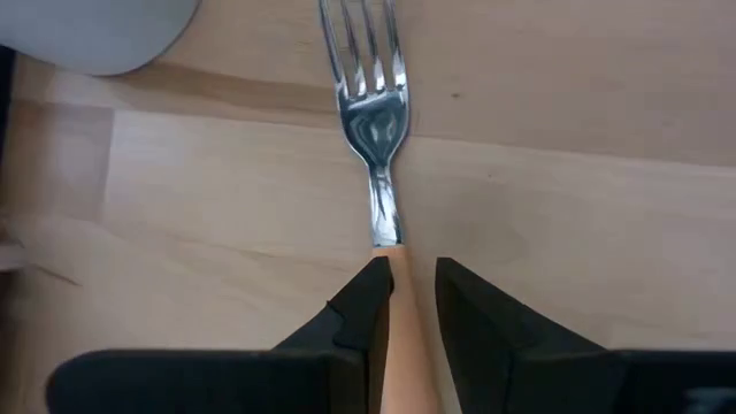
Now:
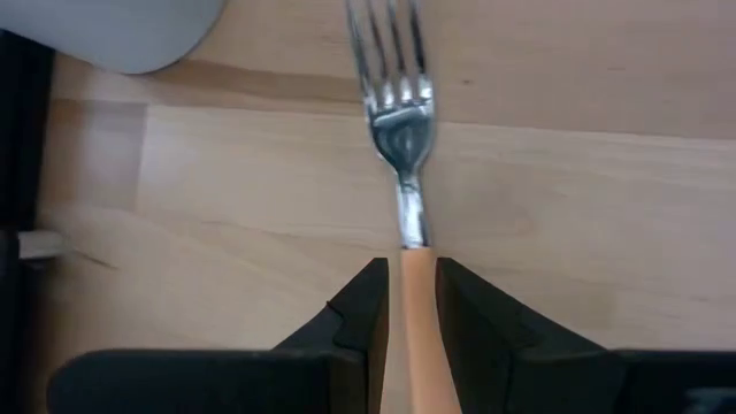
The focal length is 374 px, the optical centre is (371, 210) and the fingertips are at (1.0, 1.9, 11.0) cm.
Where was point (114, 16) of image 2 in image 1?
out of view
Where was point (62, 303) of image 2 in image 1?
[20, 321]
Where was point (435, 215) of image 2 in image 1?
[411, 225]
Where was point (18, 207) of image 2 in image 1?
out of view
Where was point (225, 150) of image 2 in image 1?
[196, 159]
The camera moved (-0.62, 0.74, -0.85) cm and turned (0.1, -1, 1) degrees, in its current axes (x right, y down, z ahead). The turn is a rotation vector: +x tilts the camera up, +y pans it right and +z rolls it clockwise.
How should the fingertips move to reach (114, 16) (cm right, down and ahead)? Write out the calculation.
Match in image 1: out of view, so can't triangulate
Estimated depth ≈ 14.0 cm
Right of the camera ≈ -9.8 cm
Down from the camera ≈ -7.4 cm
Offset = (right, down, depth) - fingertips = (-9.8, -7.4, 14.0) - (1.0, 1.9, 11.0) = (-10.8, -9.3, 3.0) cm
Between the fingers? no
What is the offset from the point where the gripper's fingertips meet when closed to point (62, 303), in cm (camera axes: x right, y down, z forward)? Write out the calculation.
Match in image 1: (20, 321)
Lens distortion: small
With the camera's turn undone = (20, 321) rotated by (-0.1, 1, -1) degrees = (34, 326)
Disparity in x = 34 - 62 = -28 px
Pixels from centre = 34 - 371 = -337 px
Depth = (focal length × move right - pixels from centre × move ahead) / disparity = (374 × (-0.62) - (-337) × (-0.85)) / (-28) = (-231.88 - 286.45) / (-28) = -518.33 / (-28) = 18.5 cm
Right of the camera ≈ -15.5 cm
Down from the camera ≈ 4.7 cm
Offset = (right, down, depth) - fingertips = (-15.5, 4.7, 18.5) - (1.0, 1.9, 11.0) = (-16.5, 2.8, 7.5) cm
Between the fingers? no
